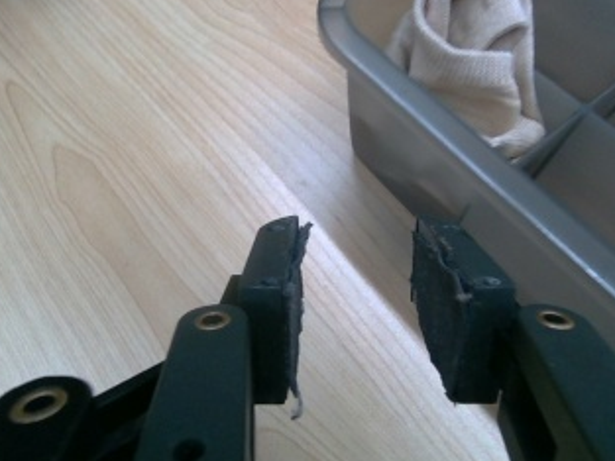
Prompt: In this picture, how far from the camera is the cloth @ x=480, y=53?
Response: Approximately 14.2 cm.

